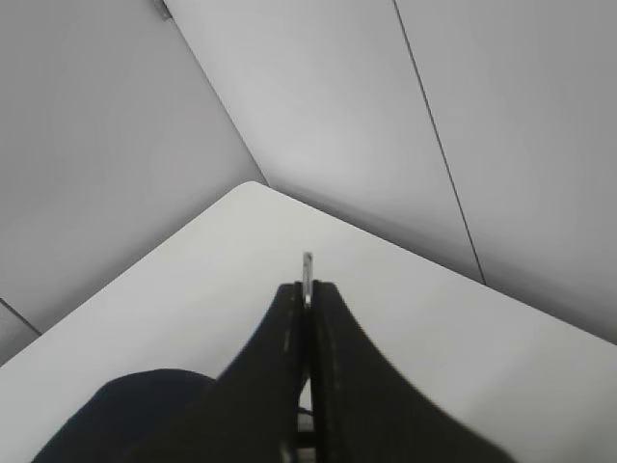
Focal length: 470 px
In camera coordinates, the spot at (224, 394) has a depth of 72 mm.
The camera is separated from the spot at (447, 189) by 414 mm.
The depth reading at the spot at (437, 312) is 385 mm.
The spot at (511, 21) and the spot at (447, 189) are 170 mm apart.
